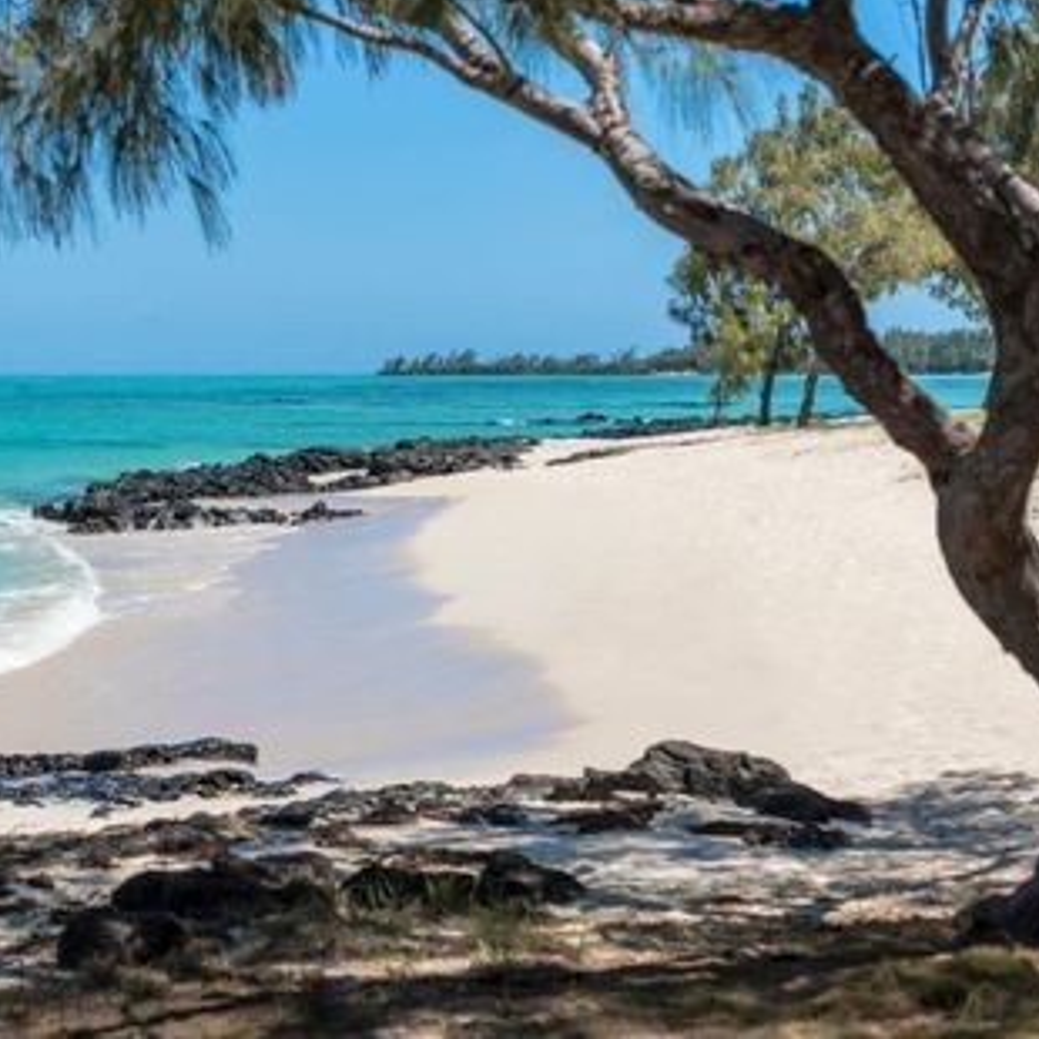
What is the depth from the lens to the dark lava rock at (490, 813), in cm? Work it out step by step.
Edges: (452, 816), (527, 819)
Actual size across the line of sight ≈ 34.0 cm
Size in pixels = √((527 − 452)² + (819 − 816)²) = 75 px
Focal length ≈ 1810 px
Distance = focal length × actual size ÷ size in pixels = 1810 × 34.0 ÷ 75 = 820.5 cm
